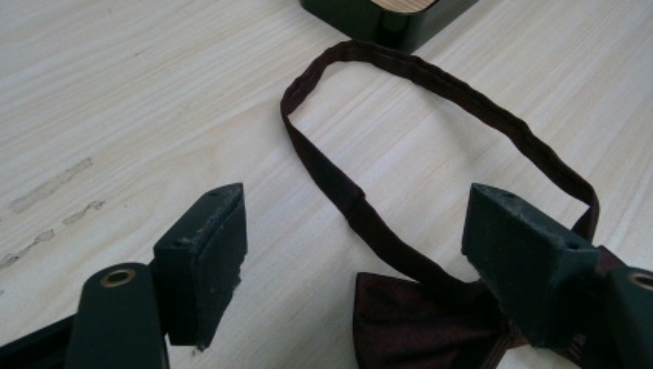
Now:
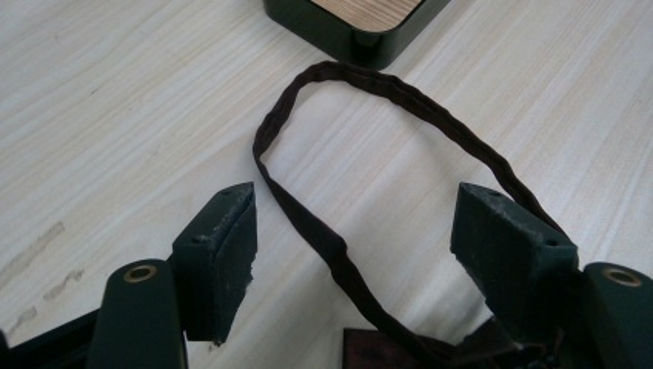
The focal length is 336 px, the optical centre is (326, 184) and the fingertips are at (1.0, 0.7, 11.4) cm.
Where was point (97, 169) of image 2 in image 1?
[131, 116]
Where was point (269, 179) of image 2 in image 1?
[294, 133]
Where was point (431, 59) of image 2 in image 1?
[452, 51]
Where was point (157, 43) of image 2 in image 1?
[200, 21]
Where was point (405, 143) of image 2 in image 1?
[425, 118]
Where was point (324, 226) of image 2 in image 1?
[343, 177]
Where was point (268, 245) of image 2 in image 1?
[287, 194]
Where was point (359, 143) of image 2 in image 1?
[381, 114]
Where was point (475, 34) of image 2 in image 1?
[493, 34]
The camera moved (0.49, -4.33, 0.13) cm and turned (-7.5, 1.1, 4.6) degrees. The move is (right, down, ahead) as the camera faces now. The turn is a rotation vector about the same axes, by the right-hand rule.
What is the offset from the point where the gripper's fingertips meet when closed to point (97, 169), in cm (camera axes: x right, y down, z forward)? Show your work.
Same point in image 1: (131, 116)
Lens distortion: small
Without the rotation = (131, 116) rotated by (7.5, -1.1, -4.6) degrees = (109, 85)
Parallax in y = 85 − 169 = -84 px
Pixels from centre = 85 − 184 = -99 px
Depth = (focal length × move down − pixels from centre × move ahead) / parallax = (336 × (-4.33) − (-99) × 0.13) / (-84) = (-1454.88 − (-12.87)) / (-84) = -1442.01 / (-84) = 17.2 cm
Right of the camera ≈ -11.9 cm
Down from the camera ≈ -0.8 cm
From the fingertips = (right, down, depth) − fingertips = (-11.9, -0.8, 17.2) − (1.0, 0.7, 11.4) = (-12.9, -1.5, 5.8) cm
If I closed now, would that point be between the fingertips? no
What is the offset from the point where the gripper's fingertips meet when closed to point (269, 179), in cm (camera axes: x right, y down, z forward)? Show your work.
Same point in image 1: (294, 133)
Lens distortion: small
Without the rotation = (294, 133) rotated by (7.5, -1.1, -4.6) degrees = (281, 90)
Parallax in y = 90 − 179 = -89 px
Pixels from centre = 90 − 184 = -94 px
Depth = (focal length × move down − pixels from centre × move ahead) / parallax = (336 × (-4.33) − (-94) × 0.13) / (-89) = (-1454.88 − (-12.22)) / (-89) = -1442.66 / (-89) = 16.2 cm
Right of the camera = (x − centre x) × depth / focal length = (269 − 326) × 16.2 / 336 = -2.7 cm
Down from the camera = (y − centre y) × depth / focal length = (179 − 184) × 16.2 / 336 = -0.2 cm
From the fingertips = (right, down, depth) − fingertips = (-2.7, -0.2, 16.2) − (1.0, 0.7, 11.4) = (-3.7, -0.9, 4.8) cm
If I closed now, would that point be between the fingertips? no
